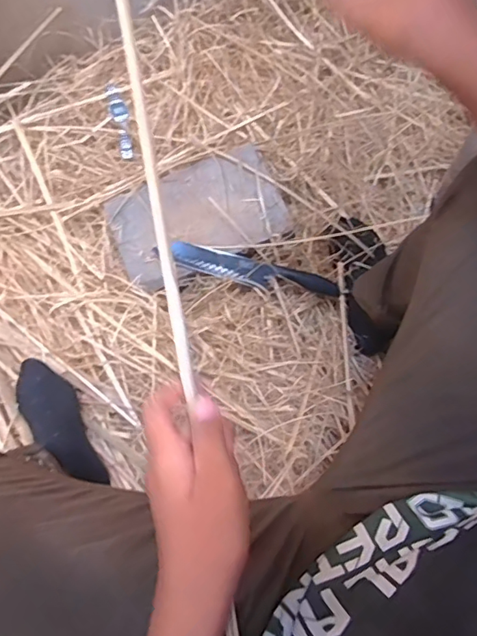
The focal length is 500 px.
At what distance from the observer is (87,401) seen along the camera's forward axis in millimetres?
812

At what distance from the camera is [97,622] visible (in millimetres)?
355

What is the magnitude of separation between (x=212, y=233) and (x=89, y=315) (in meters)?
0.246

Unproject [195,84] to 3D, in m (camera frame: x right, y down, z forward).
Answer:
(-0.078, -0.431, 0.926)

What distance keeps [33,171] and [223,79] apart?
38.3 cm

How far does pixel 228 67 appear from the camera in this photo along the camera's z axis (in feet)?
3.119

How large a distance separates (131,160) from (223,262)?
288 mm

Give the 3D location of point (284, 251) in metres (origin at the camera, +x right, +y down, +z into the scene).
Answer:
(0.074, -0.106, 0.809)

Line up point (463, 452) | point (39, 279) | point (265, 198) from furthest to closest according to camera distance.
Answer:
point (39, 279)
point (265, 198)
point (463, 452)

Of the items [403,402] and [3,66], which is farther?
[3,66]

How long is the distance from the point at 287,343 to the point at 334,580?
0.467m

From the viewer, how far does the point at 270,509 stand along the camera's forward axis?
490 mm

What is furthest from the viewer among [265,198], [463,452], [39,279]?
[39,279]

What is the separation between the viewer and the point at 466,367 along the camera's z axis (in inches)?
17.11

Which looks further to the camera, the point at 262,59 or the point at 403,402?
the point at 262,59

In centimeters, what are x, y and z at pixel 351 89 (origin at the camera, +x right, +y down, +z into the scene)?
(21.3, -43.1, 94.7)

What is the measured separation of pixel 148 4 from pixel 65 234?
46.3cm

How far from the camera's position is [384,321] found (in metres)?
0.714

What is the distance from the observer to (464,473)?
427 millimetres

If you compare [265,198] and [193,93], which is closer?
[265,198]

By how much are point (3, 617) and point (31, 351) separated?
53.6 cm

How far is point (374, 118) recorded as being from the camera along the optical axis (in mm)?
931

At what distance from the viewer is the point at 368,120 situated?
3.056 ft
